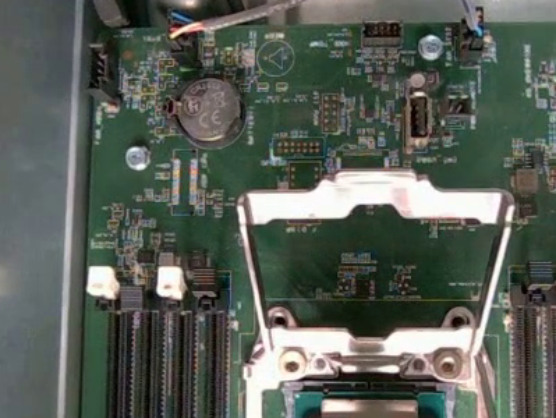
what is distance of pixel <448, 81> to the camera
Roughly 175mm from the viewpoint.
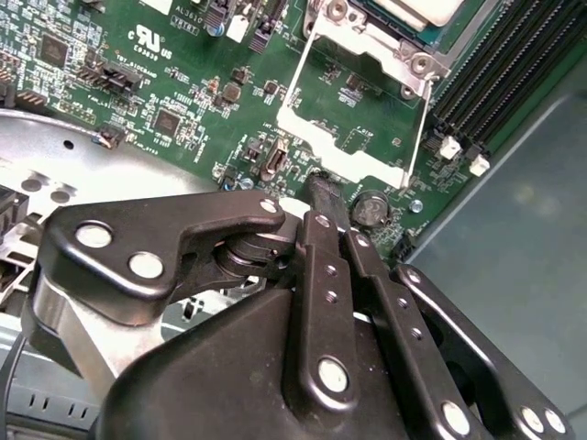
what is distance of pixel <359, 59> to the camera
Roughly 173mm from the viewpoint.
